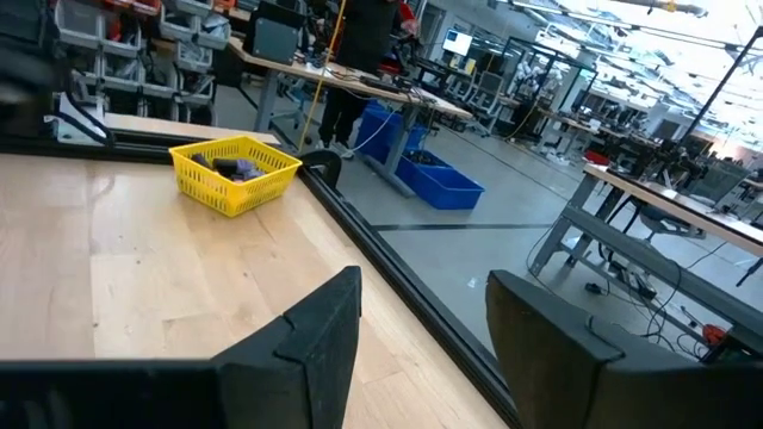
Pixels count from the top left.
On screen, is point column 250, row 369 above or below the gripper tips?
below
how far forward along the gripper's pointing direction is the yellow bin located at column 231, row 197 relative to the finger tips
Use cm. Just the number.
35.7
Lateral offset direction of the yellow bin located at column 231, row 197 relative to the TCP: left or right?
left
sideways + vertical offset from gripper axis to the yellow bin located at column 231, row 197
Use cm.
left: 20.0, then down: 9.0
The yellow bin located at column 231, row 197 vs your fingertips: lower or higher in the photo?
higher
